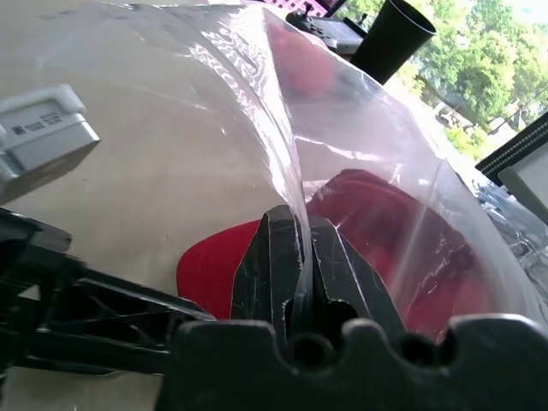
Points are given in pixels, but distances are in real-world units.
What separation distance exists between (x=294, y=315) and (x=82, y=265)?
8.1 centimetres

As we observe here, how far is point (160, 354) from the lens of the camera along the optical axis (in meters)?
0.12

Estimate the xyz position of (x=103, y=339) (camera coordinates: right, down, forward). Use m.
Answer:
(-0.054, 0.044, 0.107)

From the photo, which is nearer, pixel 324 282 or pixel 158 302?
pixel 324 282

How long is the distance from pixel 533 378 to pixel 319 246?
41 mm

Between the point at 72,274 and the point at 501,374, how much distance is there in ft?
0.37

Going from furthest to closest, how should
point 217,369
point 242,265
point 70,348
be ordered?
point 70,348
point 242,265
point 217,369

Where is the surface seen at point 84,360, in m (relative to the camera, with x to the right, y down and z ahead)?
(-0.061, 0.051, 0.108)

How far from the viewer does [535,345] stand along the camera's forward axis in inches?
2.09

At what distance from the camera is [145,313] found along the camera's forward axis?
0.12 meters

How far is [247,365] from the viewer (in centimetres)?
5.4

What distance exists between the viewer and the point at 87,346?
0.345 ft

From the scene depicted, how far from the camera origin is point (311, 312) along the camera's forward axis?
0.07 m

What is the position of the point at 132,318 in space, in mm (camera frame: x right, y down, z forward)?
(-47, 38, 113)

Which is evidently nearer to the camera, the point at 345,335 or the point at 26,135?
the point at 345,335

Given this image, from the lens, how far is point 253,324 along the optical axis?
62 millimetres

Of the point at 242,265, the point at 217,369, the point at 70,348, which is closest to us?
the point at 217,369

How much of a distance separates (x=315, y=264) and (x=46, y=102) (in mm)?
94

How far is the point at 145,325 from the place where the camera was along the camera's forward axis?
11.4 centimetres

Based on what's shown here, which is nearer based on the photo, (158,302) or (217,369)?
(217,369)

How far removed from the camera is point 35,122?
0.318 ft

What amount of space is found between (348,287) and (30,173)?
0.09 m
